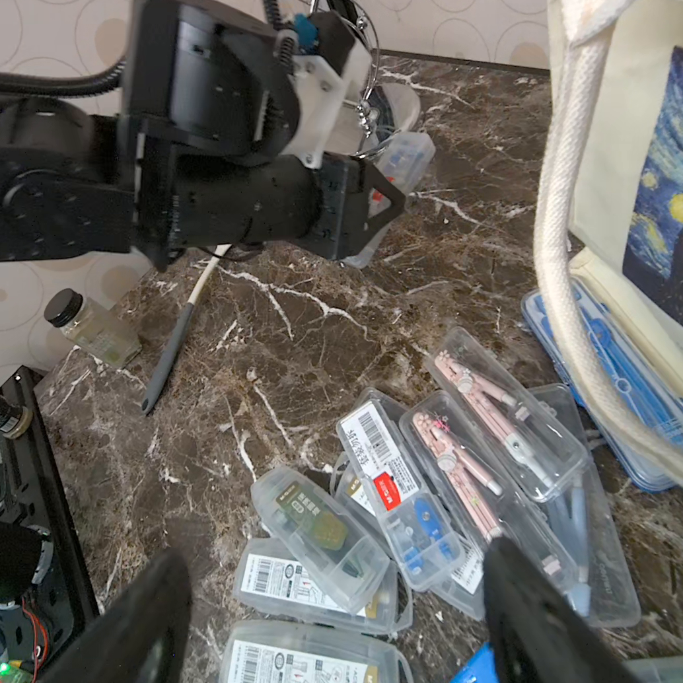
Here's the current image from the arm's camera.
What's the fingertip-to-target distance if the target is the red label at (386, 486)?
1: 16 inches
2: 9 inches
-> 2
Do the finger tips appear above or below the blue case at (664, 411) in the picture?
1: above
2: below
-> 2
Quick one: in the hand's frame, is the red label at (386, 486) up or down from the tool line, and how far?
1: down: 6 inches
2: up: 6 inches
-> 1
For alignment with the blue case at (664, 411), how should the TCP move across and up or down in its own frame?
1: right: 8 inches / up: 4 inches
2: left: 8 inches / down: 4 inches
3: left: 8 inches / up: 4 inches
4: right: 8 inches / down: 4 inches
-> 4
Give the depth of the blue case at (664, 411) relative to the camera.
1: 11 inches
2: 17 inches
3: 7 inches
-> 1
